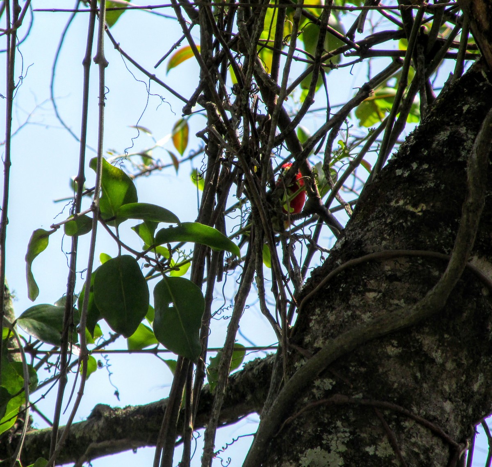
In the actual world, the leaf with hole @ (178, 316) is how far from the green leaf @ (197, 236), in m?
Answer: 0.07
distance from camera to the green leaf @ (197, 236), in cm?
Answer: 62
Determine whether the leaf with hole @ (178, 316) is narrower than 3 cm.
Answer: nope
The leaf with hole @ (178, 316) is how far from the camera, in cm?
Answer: 62
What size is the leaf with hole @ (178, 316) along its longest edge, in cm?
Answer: 7
